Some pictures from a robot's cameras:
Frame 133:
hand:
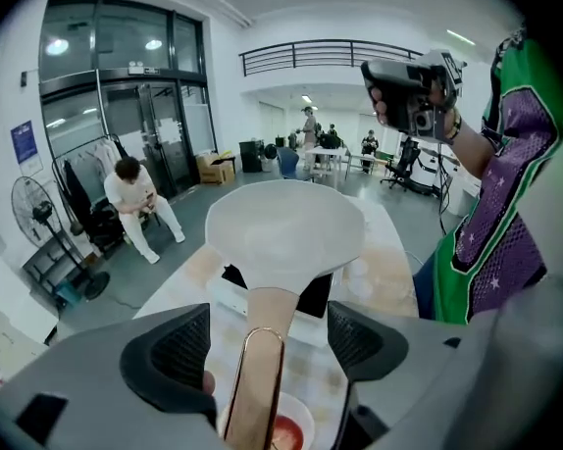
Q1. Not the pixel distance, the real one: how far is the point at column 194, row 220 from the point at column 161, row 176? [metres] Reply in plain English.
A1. Measured point to point, the point at column 194, row 220 and the point at column 161, row 176 are 1.62m apart.

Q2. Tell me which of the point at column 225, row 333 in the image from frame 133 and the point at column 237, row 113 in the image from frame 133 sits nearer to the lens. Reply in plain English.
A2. Of the point at column 225, row 333 in the image from frame 133 and the point at column 237, row 113 in the image from frame 133, the one in front from the camera's view is the point at column 225, row 333 in the image from frame 133.

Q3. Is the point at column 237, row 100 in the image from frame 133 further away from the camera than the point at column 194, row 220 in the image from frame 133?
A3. yes

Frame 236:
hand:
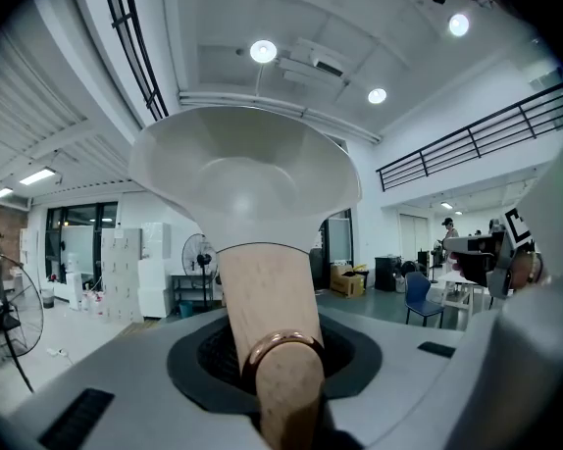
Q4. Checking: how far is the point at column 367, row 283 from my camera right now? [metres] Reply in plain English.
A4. From the lens, the point at column 367, row 283 is about 4.01m away.

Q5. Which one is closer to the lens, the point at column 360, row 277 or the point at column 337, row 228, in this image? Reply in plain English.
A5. Depth-wise, of the point at column 360, row 277 and the point at column 337, row 228, the nearer is the point at column 360, row 277.

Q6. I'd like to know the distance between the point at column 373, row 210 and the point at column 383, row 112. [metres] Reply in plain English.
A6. The actual distance between the point at column 373, row 210 and the point at column 383, row 112 is close to 3.61m.

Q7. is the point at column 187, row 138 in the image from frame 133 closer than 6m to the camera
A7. yes

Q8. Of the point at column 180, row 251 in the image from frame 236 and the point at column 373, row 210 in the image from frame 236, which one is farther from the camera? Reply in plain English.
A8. Of the two, the point at column 373, row 210 in the image from frame 236 and the point at column 180, row 251 in the image from frame 236, the farther is the point at column 373, row 210 in the image from frame 236.

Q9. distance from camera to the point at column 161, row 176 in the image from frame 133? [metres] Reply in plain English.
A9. The distance between the lens and the point at column 161, row 176 in the image from frame 133 is 2.58m.

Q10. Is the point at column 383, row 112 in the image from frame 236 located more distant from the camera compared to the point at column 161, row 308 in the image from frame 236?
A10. yes

